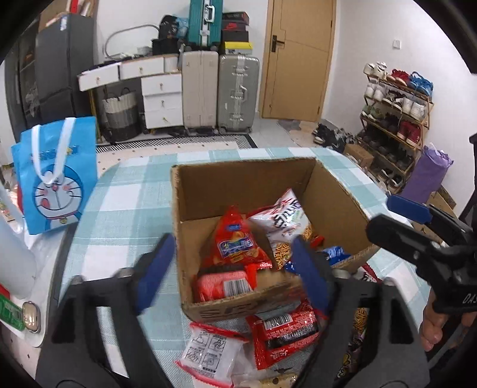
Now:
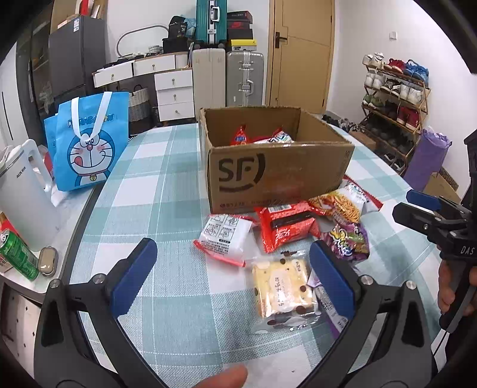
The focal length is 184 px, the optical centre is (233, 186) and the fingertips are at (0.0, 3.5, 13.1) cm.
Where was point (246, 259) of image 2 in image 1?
[235, 377]
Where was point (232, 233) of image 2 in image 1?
[218, 360]
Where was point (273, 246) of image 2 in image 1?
[266, 362]
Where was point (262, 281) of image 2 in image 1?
out of view
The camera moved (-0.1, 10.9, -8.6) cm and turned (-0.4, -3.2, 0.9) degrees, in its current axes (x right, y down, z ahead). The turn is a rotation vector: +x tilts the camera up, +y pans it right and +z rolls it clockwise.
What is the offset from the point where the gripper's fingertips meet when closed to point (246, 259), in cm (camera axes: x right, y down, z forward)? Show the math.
In image 1: (235, 377)
Lens distortion: too large to triangulate
Estimated depth: about 19.4 cm
Right of the camera: about 1.5 cm
Down from the camera: about 8.2 cm
From the fingertips = (right, down, depth) - fingertips = (1.5, 8.2, 19.4) - (0.0, 3.5, 13.1) = (1.5, 4.7, 6.3) cm
Would the fingertips close on that exact spot? no
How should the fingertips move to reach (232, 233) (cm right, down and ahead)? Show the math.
In image 1: (218, 360)
Lens distortion: too large to triangulate
Estimated depth: about 19.4 cm
Right of the camera = (x - centre x) * depth / focal length = (232 - 233) * 19.4 / 184 = -0.1 cm
Down from the camera = (y - centre y) * depth / focal length = (233 - 186) * 19.4 / 184 = 5.0 cm
From the fingertips = (right, down, depth) - fingertips = (-0.1, 5.0, 19.4) - (0.0, 3.5, 13.1) = (-0.1, 1.5, 6.3) cm
Would the fingertips close on that exact spot? no
